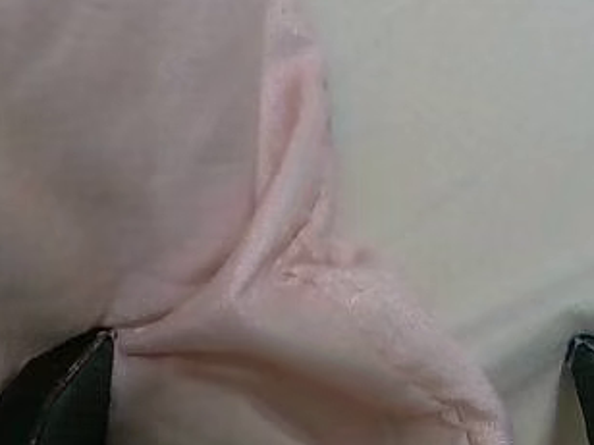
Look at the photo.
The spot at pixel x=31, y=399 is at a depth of 8.0 centimetres.
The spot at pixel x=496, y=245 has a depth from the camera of 11.0 centimetres.
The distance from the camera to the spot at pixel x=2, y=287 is 8.7 centimetres.
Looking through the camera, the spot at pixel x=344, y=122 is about 11.3 centimetres away.
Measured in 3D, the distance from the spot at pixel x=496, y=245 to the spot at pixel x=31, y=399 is 6.5 centimetres.
